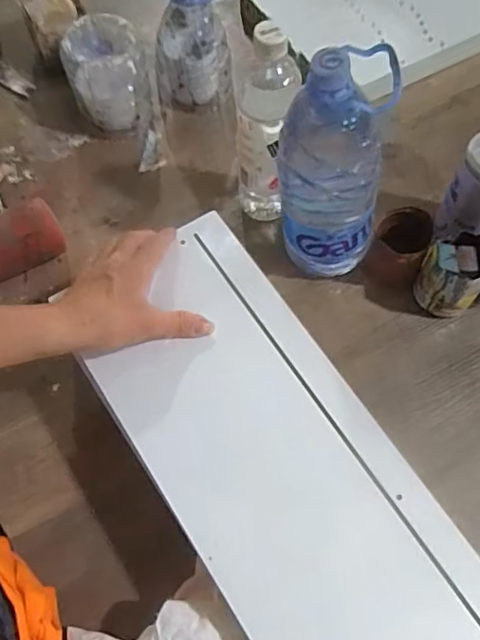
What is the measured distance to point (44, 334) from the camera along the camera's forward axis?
0.44 m

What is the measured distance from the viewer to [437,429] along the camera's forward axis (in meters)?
0.58

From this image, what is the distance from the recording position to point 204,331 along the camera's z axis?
0.52 metres

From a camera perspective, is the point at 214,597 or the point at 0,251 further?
the point at 0,251

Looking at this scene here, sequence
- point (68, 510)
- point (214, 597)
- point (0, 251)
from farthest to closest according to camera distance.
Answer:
point (0, 251) > point (68, 510) > point (214, 597)

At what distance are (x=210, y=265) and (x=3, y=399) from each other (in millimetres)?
269

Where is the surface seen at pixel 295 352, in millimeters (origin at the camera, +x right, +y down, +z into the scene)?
(53, 34, 518)

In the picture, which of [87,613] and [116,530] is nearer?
[87,613]

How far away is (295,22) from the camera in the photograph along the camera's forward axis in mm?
843

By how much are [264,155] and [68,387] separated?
32.3 centimetres

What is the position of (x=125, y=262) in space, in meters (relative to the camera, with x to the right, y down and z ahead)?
(-0.099, -0.046, 0.499)

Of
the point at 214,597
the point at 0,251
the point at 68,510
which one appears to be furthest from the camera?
the point at 0,251

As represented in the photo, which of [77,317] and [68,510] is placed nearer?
[77,317]

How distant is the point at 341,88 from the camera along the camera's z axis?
480 millimetres

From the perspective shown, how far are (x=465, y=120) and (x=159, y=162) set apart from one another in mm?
409

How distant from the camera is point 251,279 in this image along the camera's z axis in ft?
1.82

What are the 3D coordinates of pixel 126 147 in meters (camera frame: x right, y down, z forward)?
(-0.144, -0.214, 0.751)

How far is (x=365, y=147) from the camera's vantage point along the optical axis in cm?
54.1

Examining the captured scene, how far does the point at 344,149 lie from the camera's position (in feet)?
1.78

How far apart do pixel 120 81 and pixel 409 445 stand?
0.54 meters

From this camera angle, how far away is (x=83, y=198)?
2.359 ft

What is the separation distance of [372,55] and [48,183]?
0.42 metres

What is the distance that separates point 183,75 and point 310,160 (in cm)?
26.7
